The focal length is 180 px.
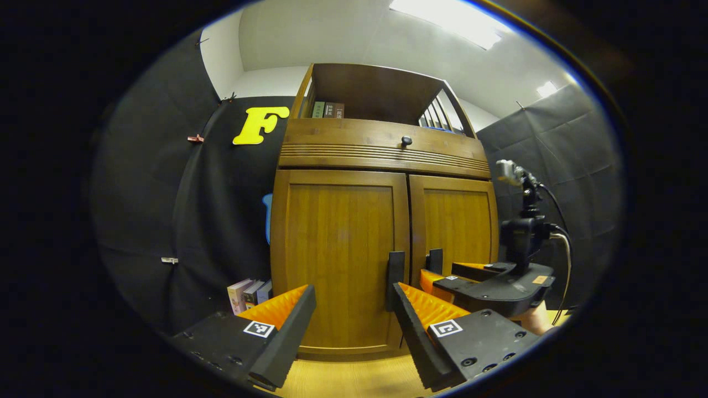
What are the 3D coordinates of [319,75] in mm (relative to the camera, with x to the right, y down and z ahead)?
(-141, -620, 571)

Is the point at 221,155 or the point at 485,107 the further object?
the point at 485,107

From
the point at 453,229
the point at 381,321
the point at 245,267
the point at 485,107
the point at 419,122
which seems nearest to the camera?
the point at 381,321

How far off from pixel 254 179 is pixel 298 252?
626 millimetres

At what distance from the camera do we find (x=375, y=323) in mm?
297

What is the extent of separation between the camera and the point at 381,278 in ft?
1.053

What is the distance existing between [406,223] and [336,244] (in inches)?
5.83

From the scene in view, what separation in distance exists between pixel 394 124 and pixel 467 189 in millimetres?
265

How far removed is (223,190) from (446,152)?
928 mm

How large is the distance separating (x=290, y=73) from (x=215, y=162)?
1161 millimetres

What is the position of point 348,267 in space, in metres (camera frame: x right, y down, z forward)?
(-0.007, 0.146, 0.321)

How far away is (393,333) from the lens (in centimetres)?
29.3

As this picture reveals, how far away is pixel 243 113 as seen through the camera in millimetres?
805

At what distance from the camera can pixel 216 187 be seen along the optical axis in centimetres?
68.9

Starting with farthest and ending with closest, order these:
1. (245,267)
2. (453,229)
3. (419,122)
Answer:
(419,122), (245,267), (453,229)

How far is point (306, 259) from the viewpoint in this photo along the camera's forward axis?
1.032 feet

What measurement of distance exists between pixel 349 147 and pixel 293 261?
0.294m

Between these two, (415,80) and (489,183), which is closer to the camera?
(489,183)

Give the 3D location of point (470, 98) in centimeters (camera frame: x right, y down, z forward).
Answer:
(180.9, -177.6, 178.1)

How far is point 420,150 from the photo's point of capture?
1.284 feet

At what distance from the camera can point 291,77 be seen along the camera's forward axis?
1.067m

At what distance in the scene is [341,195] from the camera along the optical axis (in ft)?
1.147

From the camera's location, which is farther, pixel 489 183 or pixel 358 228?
pixel 489 183
